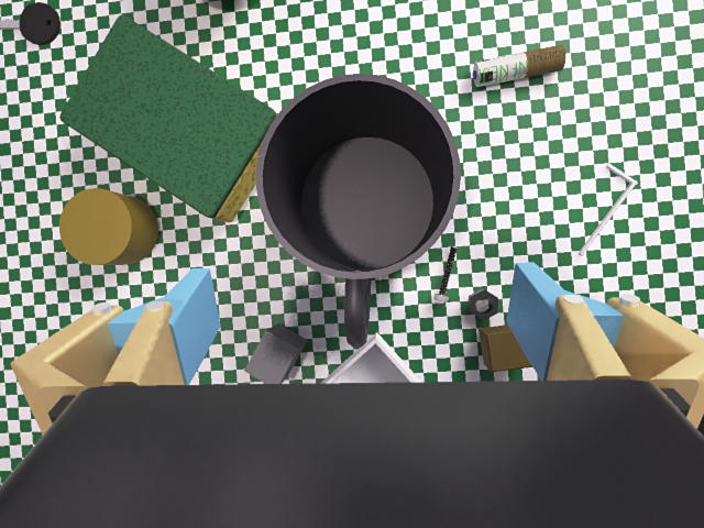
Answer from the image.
Which gripper-frame move puts the fingers right at the nut? Tell me briefly. Estimate: 7.9 centimetres right, 6.2 centimetres down and 9.2 centimetres forward.
How far do the arm's fingertips sit from the battery? Tell me briefly. The battery is 18.7 centimetres away.
gripper to the sponge seen at [171, 120]: go left or go right? Tell me briefly. Pretty sure it's left.
lateral delta fingertips to the block seen at [502, 349]
Tell me briefly. 8.1 centimetres right to line up with the block seen at [502, 349].
